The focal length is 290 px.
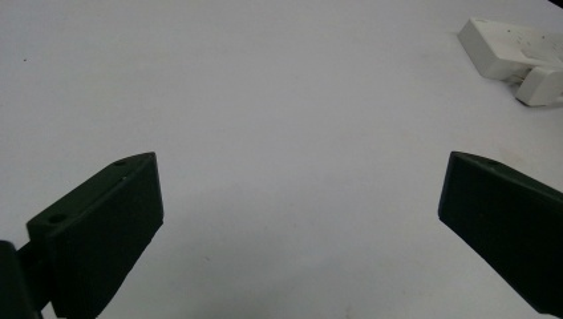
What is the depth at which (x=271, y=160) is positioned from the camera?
19.2 cm

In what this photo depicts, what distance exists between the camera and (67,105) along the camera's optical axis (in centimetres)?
19.2

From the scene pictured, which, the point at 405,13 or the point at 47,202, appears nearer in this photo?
the point at 47,202

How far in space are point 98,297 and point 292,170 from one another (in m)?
0.14

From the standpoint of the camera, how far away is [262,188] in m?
0.18

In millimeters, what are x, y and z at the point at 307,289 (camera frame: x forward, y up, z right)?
(147, -66, 13)

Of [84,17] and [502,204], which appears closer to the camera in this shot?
[502,204]

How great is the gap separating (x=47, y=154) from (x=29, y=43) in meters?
0.12

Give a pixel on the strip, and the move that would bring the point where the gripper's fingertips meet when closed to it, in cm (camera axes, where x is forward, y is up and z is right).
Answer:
(505, 47), offset (19.6, 12.3, 23.1)

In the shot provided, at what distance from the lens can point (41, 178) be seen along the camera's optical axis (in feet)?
0.52

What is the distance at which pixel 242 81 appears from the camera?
23.6cm

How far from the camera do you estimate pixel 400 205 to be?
0.19 metres

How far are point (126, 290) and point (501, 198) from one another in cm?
15.1

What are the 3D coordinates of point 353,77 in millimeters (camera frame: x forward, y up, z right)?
(266, 76, 67)

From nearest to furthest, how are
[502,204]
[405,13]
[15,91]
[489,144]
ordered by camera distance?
[502,204] → [15,91] → [489,144] → [405,13]

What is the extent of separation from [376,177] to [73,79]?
0.23m

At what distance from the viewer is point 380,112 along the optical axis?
9.53 inches

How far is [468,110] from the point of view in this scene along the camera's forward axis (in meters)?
0.27
